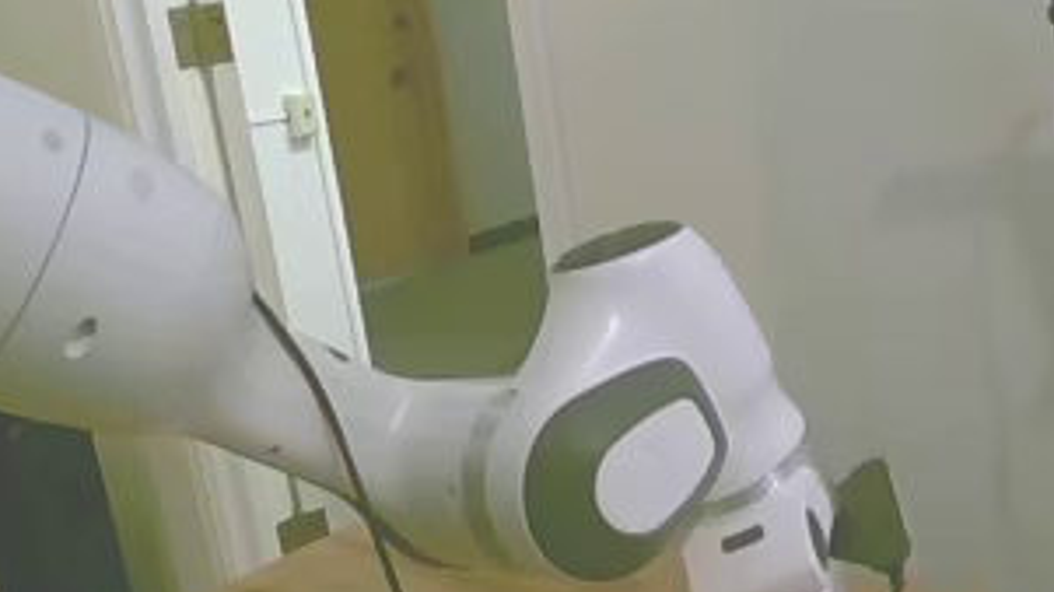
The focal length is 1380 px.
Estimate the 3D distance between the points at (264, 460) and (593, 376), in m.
0.16
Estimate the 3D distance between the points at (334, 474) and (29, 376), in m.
0.21
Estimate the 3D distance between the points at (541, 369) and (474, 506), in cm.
6.8
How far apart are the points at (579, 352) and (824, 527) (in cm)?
15.7
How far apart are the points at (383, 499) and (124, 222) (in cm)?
24.1
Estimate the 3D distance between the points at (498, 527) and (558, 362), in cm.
7.7
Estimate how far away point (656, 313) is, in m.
0.63
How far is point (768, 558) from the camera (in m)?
0.64
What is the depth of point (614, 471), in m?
0.59
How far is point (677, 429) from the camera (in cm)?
61.0
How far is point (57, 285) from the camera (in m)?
0.44
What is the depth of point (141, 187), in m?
0.47
